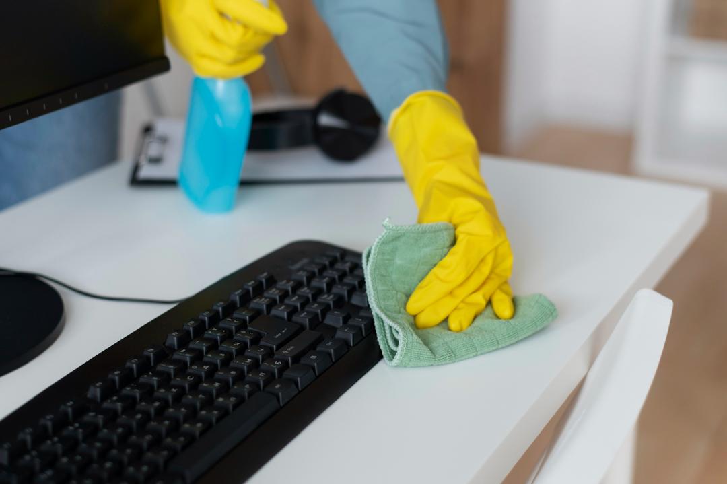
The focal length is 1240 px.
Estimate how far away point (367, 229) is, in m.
1.325
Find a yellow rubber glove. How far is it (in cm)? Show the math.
Location: (456, 204)
Edges: (426, 91), (474, 318)
Size in the image = √((474 - 426)² + (318 - 91)²) = 232 px
True size ≈ 22.1 cm
Distance = focal length × true size / size in the image = 1240 × 22.1 / 232 = 118.1 cm
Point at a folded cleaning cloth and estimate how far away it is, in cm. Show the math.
Location: (401, 281)
Edges: (363, 263), (511, 343)
Size in the image = √((511 - 363)² + (343 - 263)²) = 168 px
True size ≈ 15.1 cm
Distance = focal length × true size / size in the image = 1240 × 15.1 / 168 = 111.5 cm
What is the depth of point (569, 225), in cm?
132.1
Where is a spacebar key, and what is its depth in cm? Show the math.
Location: (223, 437)
Edges: (171, 472), (274, 398)
Size in the image = √((274 - 171)² + (472 - 398)²) = 127 px
True size ≈ 10.0 cm
Distance = focal length × true size / size in the image = 1240 × 10.0 / 127 = 97.6 cm
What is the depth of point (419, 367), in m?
1.073
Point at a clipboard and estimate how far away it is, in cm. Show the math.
Location: (261, 163)
Edges: (136, 155), (400, 170)
Size in the image = √((400 - 136)² + (170 - 155)²) = 264 px
True size ≈ 32.0 cm
Distance = focal length × true size / size in the image = 1240 × 32.0 / 264 = 150.3 cm
